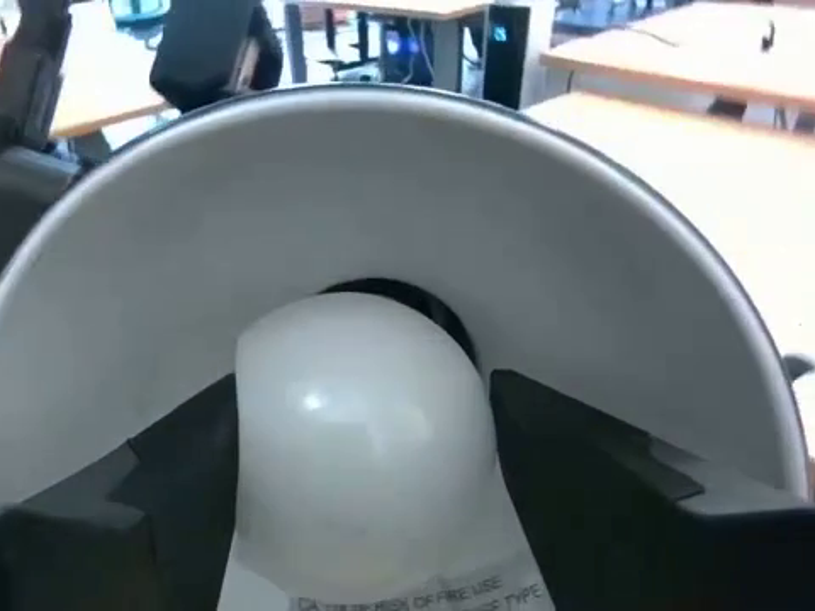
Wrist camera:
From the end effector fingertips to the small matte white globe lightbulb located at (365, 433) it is 2.1 cm.
